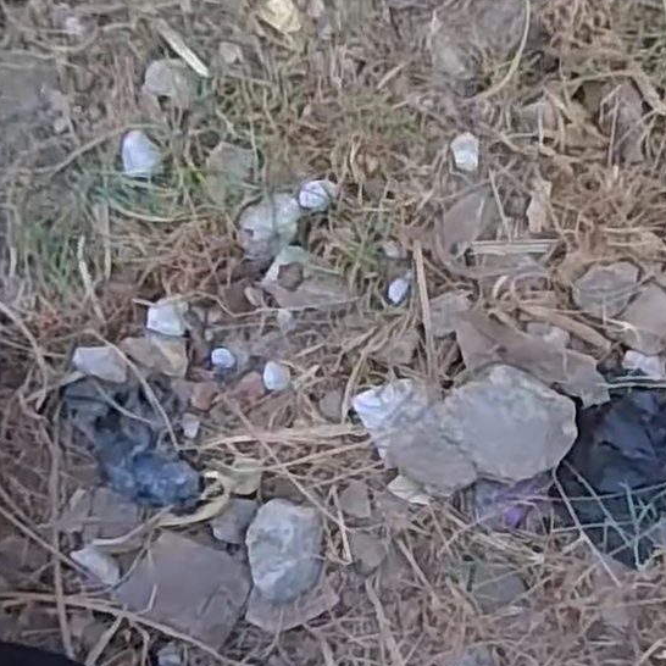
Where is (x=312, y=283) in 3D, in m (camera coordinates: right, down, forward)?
(-0.010, -0.027, 0.457)

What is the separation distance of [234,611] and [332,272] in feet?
0.691

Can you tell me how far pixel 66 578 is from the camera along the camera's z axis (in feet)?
1.673

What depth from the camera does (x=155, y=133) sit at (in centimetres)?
48.4

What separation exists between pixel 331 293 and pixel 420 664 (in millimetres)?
226

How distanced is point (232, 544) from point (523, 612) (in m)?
0.180

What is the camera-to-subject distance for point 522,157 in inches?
16.89

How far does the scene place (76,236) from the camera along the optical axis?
50.1 centimetres

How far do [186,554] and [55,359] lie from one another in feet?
0.467

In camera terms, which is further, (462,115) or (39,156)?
(39,156)

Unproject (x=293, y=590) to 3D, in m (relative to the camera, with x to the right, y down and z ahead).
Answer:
(-0.022, 0.151, 0.468)

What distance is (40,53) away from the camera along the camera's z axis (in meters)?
0.497

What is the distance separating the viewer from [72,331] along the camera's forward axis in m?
0.499

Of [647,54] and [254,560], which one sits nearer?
[647,54]

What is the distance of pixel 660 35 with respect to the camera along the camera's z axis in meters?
0.411

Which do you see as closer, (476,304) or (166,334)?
(476,304)

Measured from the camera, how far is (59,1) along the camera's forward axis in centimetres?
49.5

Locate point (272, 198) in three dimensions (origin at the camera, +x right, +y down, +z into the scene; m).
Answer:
(-0.032, -0.075, 0.460)

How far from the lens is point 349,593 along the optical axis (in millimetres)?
479

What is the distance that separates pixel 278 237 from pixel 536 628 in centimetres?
26.7
